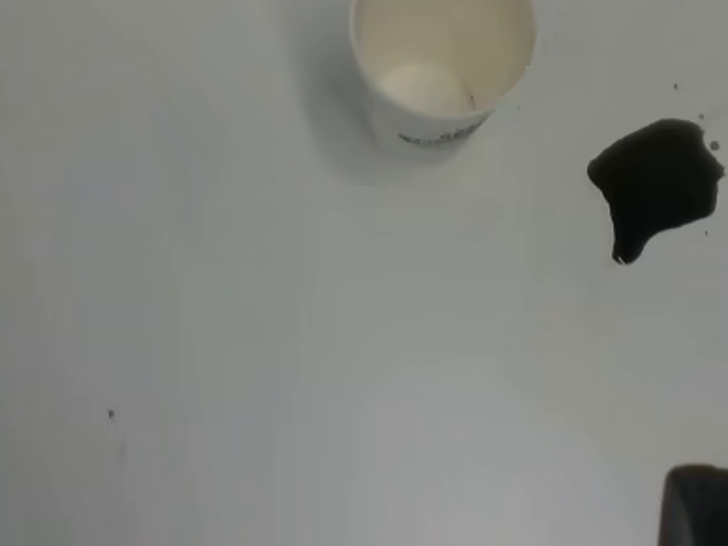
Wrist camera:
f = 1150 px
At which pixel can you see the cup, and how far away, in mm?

x=441, y=40, 631 mm

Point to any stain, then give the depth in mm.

x=657, y=184, 649 mm

